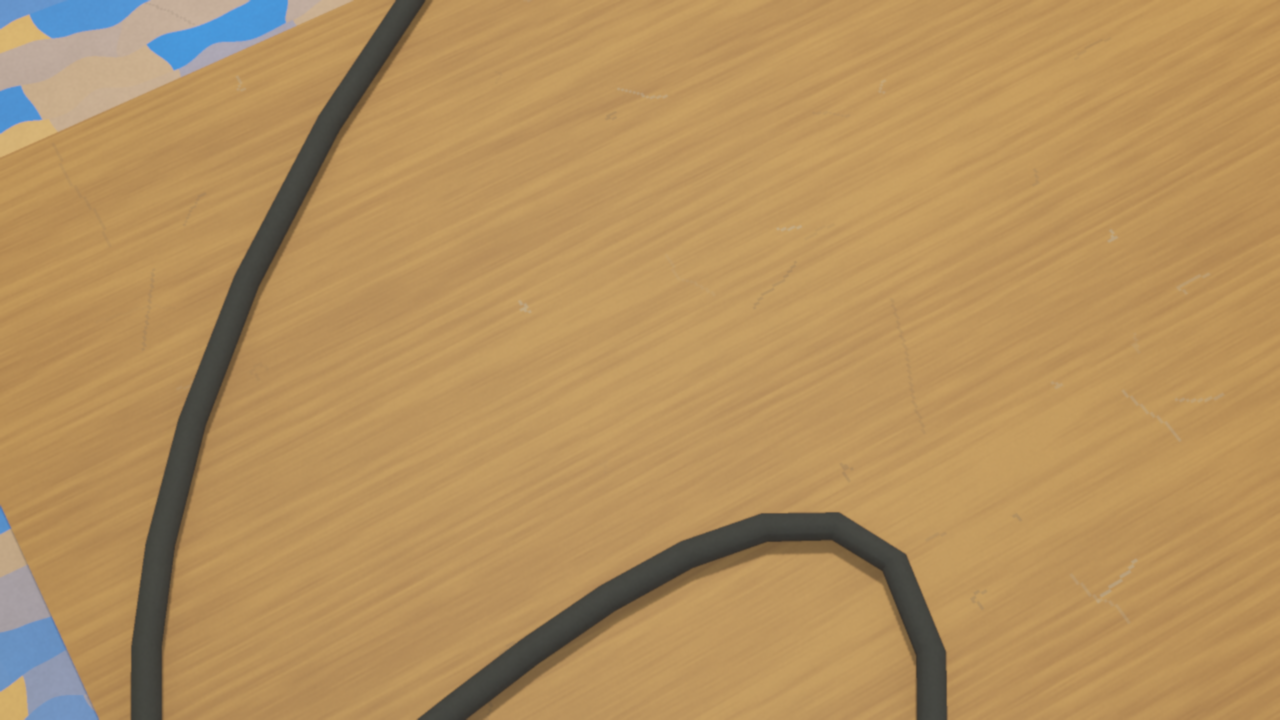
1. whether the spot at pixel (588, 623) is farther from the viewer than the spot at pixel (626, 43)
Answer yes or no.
No.
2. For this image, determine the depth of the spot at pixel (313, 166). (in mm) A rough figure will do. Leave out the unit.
354
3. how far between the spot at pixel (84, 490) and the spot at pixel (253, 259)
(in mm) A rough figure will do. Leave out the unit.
51
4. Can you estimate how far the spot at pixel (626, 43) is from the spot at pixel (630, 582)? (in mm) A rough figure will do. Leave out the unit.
114
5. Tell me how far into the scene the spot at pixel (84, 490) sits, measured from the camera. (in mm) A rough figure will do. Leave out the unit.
328
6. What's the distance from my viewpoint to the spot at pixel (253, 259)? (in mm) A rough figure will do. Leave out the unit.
343
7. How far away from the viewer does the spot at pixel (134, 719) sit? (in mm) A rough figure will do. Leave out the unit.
304
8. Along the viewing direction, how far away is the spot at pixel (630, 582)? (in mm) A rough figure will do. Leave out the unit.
315
